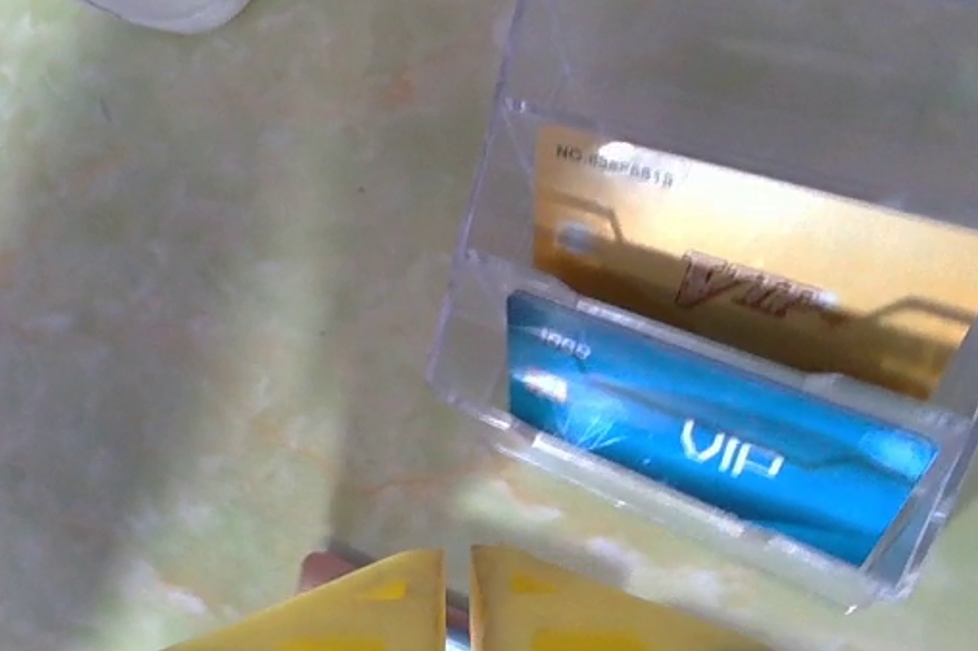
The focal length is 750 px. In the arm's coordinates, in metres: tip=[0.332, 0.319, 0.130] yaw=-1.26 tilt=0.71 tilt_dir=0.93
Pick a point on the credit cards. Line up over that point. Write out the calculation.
Credit cards: at (719, 440)
Going straight down, the gripper lands at: (640, 482)
Offset right in the picture ≈ 0.021 m
Offset up in the picture ≈ 0.012 m
Picture right, in the arm's axes = (cos(yaw), sin(yaw)) = (cos(-1.26), sin(-1.26)) = (0.306, -0.952)
Picture up, in the arm's axes = (-sin(yaw), cos(yaw)) = (0.952, 0.306)
Move = offset right × picture right + offset up × picture up = 0.021 × (0.306, -0.952) + 0.012 × (0.952, 0.306) = (0.018, -0.016) m
New position = tip + move = (0.332, 0.319) + (0.018, -0.016) = (0.350, 0.303) m
Distance to move = √(0.018² + (-0.016)²) = 0.024 m
Lined up already (within 0.02 m)? 0.024 ≥ 0.02, so no
